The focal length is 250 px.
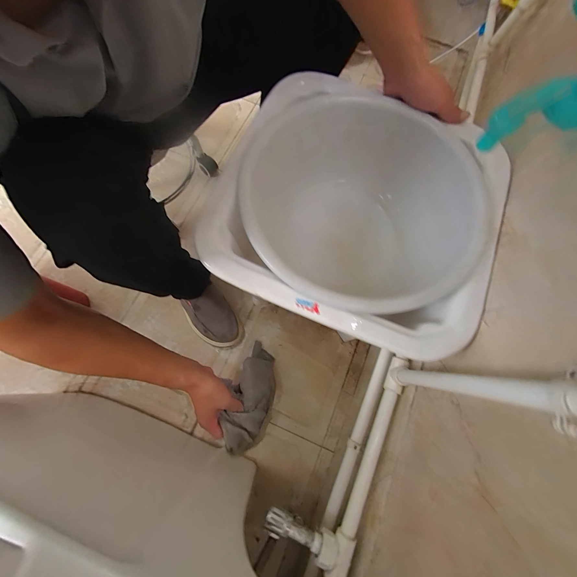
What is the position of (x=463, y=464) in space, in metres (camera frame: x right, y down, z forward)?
(0.181, 0.182, 0.261)

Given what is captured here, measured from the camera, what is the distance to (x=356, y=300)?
1.024 feet

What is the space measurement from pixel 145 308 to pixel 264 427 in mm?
442

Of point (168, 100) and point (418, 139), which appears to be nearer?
point (168, 100)

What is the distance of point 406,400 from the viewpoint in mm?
404

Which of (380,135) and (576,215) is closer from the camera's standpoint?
(576,215)

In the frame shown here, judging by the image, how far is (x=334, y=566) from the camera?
1.129ft

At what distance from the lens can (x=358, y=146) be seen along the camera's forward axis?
45.8cm

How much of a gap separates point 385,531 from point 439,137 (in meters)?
0.560

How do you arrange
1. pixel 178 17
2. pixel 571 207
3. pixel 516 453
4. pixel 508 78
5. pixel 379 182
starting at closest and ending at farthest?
pixel 516 453
pixel 178 17
pixel 571 207
pixel 379 182
pixel 508 78

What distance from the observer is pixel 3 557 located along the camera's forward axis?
0.221 m

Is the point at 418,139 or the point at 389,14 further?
the point at 418,139

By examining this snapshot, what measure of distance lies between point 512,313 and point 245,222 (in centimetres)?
33.7

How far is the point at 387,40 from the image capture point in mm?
341

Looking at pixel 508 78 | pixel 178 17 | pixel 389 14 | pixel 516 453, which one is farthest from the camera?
pixel 508 78

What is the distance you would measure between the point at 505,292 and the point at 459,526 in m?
0.257

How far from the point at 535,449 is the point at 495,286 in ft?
0.634

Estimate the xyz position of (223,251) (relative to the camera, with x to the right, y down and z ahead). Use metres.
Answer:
(-0.086, -0.049, 0.332)

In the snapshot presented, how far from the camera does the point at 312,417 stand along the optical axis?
2.076ft

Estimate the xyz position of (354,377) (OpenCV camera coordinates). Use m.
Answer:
(0.171, 0.229, 0.654)

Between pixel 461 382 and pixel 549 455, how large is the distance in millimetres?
84

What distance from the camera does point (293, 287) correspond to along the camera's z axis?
31.4cm

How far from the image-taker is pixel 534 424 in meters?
0.216
